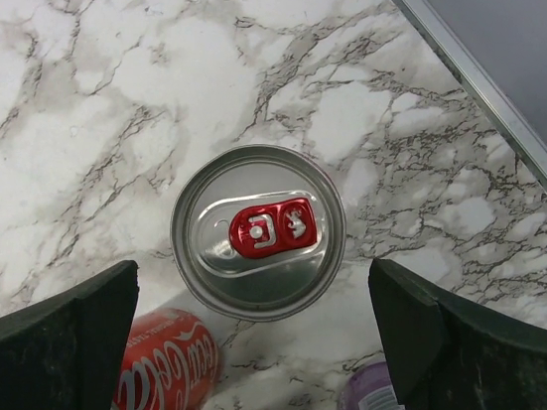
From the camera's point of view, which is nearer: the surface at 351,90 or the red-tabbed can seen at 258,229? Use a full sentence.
Measured from the camera, the closer of the surface at 351,90 and the red-tabbed can seen at 258,229 is the red-tabbed can seen at 258,229.
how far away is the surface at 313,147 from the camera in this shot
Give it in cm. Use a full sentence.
Along the camera's viewing axis, the surface at 313,147 is 24.8 cm out.
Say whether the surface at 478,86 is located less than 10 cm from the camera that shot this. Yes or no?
no
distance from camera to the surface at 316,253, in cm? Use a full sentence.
The camera is separated from the surface at 316,253 by 11.1 cm.
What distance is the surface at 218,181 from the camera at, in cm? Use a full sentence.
From the lens, the surface at 218,181 is about 11.5 cm away.
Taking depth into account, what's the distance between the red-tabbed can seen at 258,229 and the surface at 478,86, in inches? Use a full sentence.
The distance from the red-tabbed can seen at 258,229 to the surface at 478,86 is 8.3 in.
